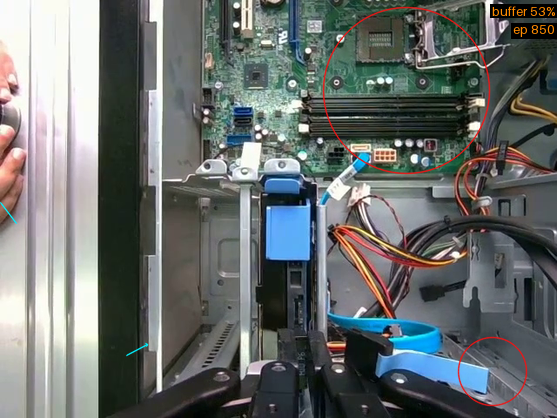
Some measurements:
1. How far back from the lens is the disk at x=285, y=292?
Approximately 0.169 meters.
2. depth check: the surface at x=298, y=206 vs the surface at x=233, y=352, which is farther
The surface at x=233, y=352 sits farther back.
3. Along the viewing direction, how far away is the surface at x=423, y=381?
It's 0.099 meters away.
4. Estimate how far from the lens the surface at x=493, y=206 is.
The surface at x=493, y=206 sits about 0.274 meters away.
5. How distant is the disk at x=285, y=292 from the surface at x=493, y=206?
It comes to 0.203 meters.
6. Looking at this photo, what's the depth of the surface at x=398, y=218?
I'd estimate 0.311 meters.
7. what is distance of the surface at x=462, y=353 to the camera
That's 0.264 meters.
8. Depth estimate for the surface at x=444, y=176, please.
It's 0.307 meters away.
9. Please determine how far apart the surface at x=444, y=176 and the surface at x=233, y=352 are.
roughly 0.232 meters
